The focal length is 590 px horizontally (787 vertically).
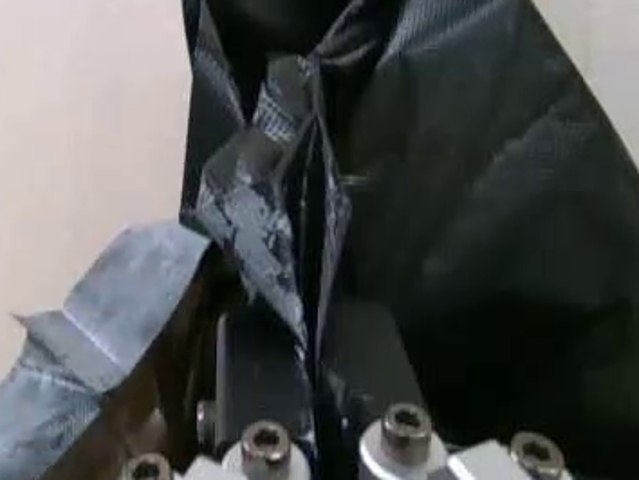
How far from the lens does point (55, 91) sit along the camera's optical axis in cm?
42.4

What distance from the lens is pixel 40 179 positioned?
432 millimetres

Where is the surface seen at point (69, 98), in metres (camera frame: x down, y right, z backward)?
(-0.080, -0.187, -0.420)

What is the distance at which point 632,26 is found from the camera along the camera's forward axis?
30.7cm

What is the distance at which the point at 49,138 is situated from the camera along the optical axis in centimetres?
42.8

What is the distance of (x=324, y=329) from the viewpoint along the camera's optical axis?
0.11 m

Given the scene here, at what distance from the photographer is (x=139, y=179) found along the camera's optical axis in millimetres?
404

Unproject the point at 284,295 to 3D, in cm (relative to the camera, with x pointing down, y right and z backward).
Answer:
(0.8, -0.7, -11.2)

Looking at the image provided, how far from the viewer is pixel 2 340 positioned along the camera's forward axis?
0.45 m

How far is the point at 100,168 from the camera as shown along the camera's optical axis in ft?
1.36

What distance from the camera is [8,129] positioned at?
0.44 m
